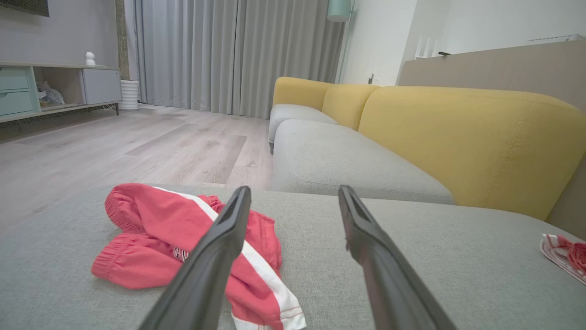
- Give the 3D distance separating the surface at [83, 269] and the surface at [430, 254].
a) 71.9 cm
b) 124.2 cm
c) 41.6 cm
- c)
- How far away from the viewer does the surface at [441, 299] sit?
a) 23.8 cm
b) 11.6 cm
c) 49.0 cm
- a)
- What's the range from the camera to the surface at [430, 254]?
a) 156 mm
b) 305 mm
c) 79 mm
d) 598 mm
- b)
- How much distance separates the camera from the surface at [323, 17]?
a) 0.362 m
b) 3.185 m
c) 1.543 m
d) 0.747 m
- b)
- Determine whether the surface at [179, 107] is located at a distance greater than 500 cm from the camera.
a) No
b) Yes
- a)
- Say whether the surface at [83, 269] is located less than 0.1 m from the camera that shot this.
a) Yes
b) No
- b)
